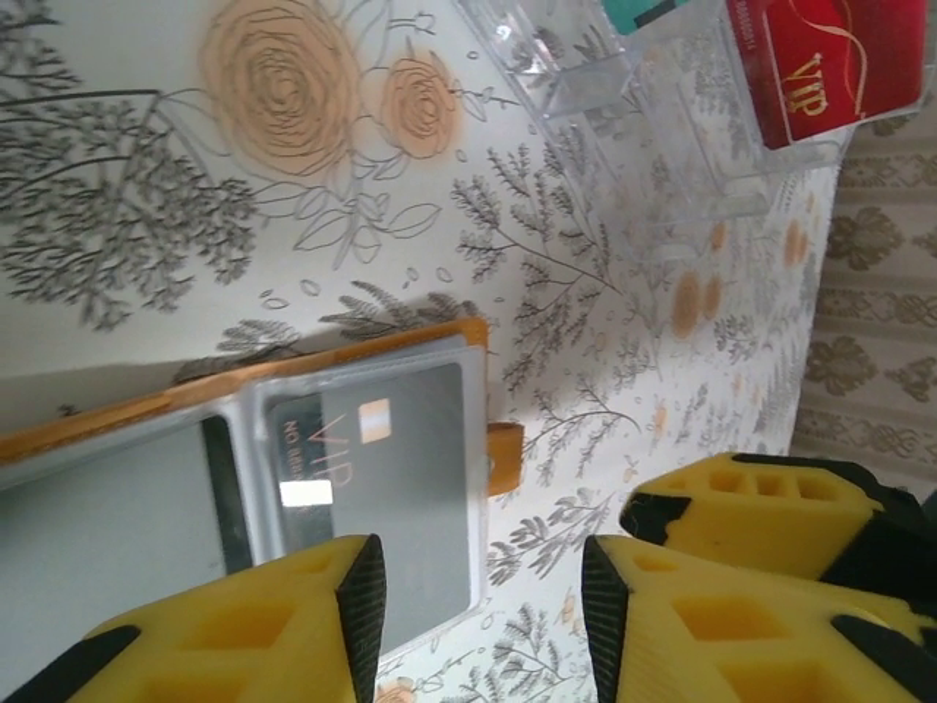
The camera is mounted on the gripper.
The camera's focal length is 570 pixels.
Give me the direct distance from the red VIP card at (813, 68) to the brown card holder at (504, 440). 176 millimetres
